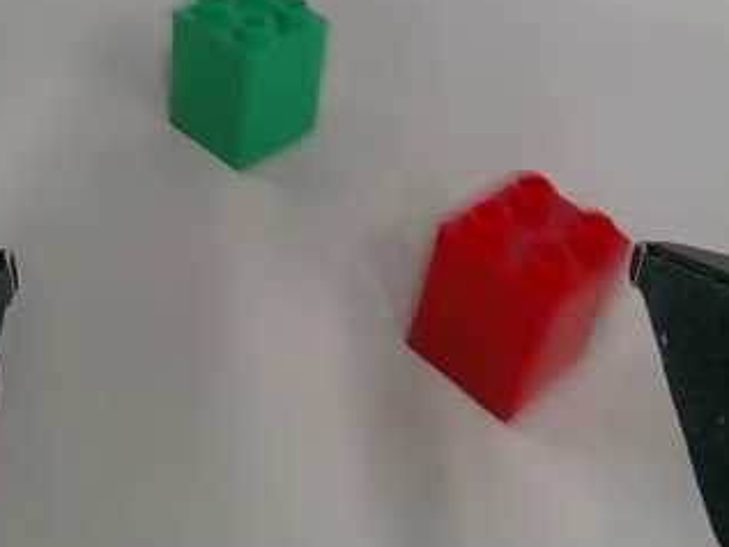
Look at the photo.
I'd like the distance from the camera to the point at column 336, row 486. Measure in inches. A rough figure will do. 7in
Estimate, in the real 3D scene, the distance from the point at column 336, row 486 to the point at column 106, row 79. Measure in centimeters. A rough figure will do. 16cm
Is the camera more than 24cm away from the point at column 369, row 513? no
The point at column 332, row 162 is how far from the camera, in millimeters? 264mm
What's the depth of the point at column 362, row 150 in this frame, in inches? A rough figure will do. 11in
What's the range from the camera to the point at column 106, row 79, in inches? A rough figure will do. 11in
